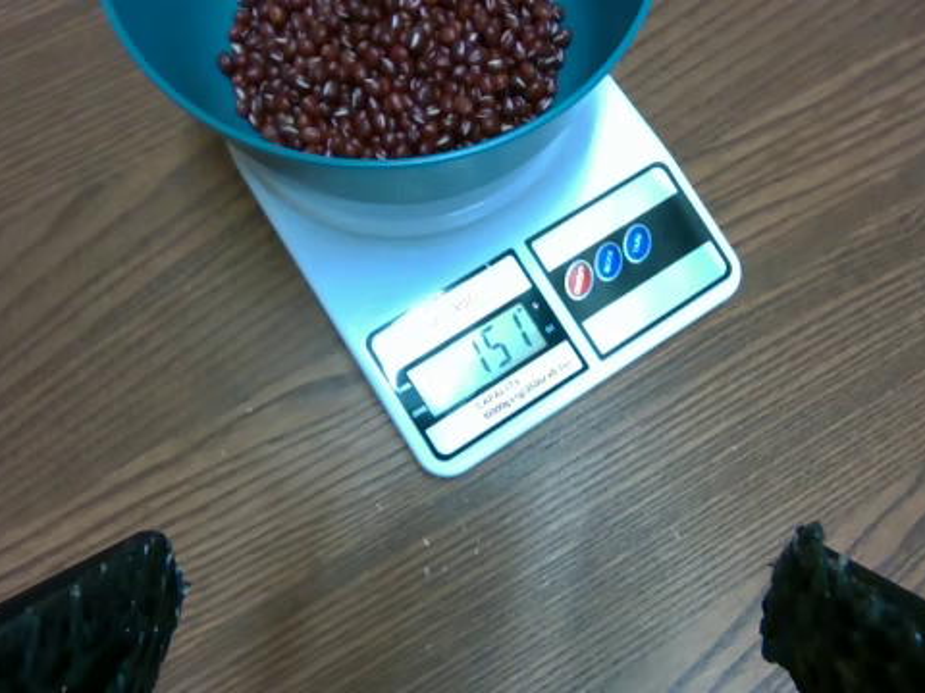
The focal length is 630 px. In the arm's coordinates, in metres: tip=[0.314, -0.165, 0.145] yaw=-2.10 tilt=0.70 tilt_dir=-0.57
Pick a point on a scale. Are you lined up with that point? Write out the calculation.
Scale: at (638, 151)
Where the gripper would land, going straight down: (471, 531)
Error right in the picture: about 0.066 m
Error up in the picture: about 0.151 m
Picture right, in the arm's axes = (cos(yaw), sin(yaw)) = (cos(-2.10), sin(-2.10)) = (-0.505, -0.863)
Picture up, in the arm's axes = (-sin(yaw), cos(yaw)) = (0.863, -0.505)
Move = error right * picture right + error up * picture up = 0.066 * (-0.505, -0.863) + 0.151 * (0.863, -0.505) = (0.097, -0.133) m
New position = tip + move = (0.314, -0.165) + (0.097, -0.133) = (0.411, -0.298) m
Length of the move = sqrt(0.097^2 + (-0.133)^2) = 0.165 m
Lined up (within 0.02 m)? 0.165 >= 0.02, so no
